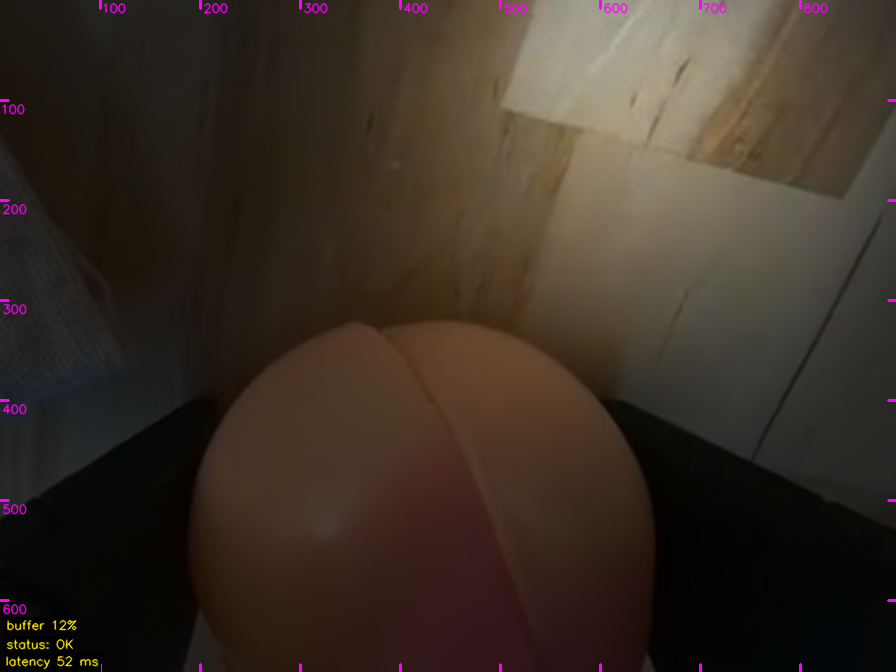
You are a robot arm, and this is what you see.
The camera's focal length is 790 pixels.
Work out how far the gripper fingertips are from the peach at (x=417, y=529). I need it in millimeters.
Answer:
approximately 36 mm
